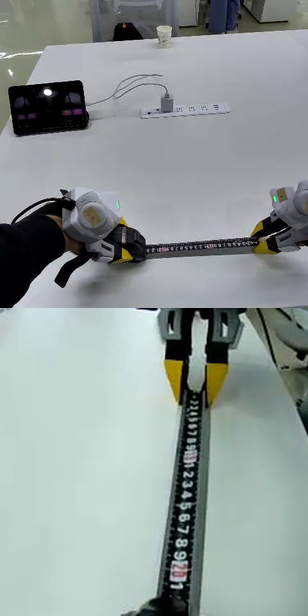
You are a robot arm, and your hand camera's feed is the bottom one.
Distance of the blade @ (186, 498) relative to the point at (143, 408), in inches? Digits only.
6

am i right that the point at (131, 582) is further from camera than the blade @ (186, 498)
No.

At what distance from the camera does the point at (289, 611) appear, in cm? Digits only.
15

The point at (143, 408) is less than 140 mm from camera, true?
No.

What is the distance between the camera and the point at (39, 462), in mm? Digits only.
269

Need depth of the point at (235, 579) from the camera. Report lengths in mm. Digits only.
172

